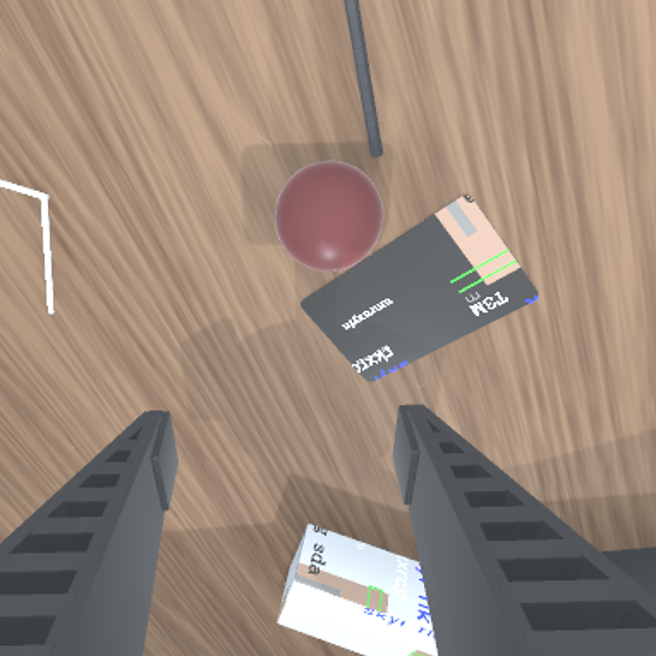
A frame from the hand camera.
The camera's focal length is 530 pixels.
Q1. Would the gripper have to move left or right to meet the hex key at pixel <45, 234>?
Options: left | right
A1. left

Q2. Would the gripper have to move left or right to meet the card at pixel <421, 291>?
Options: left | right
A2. right

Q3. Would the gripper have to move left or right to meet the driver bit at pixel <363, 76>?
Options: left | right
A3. right

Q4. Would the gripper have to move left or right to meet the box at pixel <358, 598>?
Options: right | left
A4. right

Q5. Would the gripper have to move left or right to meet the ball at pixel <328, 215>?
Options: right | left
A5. right

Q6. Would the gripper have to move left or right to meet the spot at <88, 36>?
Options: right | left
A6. left

